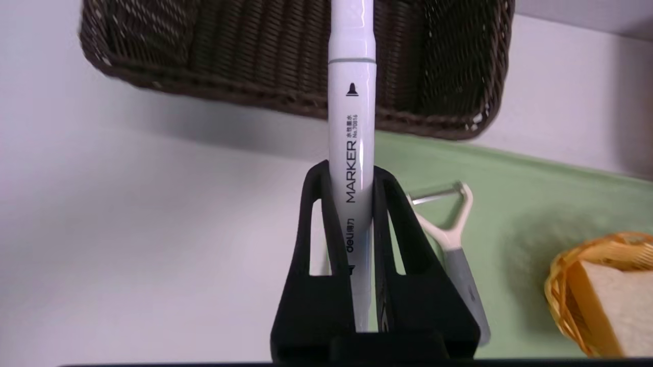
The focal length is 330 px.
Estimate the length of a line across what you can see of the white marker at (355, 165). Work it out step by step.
Physical span ≈ 1.9 cm
Opposite edges: (329, 165), (373, 165)
Span in the image = 373 − 329 = 44 px
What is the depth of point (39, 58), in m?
0.324
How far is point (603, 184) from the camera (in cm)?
32.8
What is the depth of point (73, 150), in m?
0.310
